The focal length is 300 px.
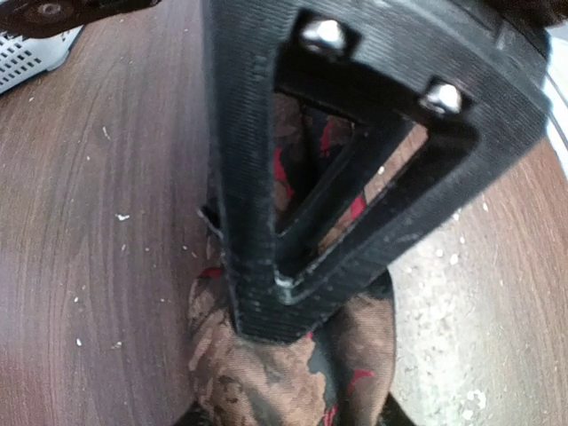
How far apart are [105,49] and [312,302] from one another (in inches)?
10.53

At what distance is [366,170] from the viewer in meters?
0.09

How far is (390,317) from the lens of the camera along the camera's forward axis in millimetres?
70

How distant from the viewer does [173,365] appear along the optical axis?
0.350 feet

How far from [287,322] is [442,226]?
0.09 m

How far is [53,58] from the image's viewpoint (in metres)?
0.18

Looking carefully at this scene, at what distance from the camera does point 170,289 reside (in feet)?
0.39

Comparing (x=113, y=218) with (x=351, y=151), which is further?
(x=113, y=218)

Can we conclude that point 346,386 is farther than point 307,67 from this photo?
Yes

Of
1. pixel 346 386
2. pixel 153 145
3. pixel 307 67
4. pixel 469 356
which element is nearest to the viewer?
pixel 307 67

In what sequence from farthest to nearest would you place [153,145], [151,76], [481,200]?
[151,76] → [153,145] → [481,200]

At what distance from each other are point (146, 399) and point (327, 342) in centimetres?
9.0

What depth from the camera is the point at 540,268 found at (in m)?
0.11

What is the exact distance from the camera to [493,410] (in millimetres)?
89

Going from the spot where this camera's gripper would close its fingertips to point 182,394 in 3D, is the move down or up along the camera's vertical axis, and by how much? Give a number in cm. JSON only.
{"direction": "down", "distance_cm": 1.8}

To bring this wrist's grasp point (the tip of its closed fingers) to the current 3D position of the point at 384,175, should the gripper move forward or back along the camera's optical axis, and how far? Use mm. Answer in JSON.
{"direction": "forward", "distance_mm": 36}

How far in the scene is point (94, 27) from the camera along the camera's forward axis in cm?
21.5

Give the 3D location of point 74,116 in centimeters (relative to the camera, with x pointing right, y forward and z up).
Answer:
(-15.4, 16.5, 7.4)

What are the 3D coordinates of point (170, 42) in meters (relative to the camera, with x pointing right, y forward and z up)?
(-0.090, 0.181, 0.133)

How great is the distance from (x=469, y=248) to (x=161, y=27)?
26.1cm

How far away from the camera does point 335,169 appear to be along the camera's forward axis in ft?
0.28

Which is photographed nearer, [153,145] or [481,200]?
[481,200]

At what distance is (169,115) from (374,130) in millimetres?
123

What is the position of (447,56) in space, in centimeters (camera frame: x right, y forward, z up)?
(2.2, 3.4, 2.3)

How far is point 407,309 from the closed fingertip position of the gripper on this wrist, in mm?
50

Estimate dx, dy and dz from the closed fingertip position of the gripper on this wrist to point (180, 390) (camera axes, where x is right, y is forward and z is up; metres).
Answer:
(-0.047, 0.010, -0.017)

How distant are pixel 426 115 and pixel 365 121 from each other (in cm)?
3.4
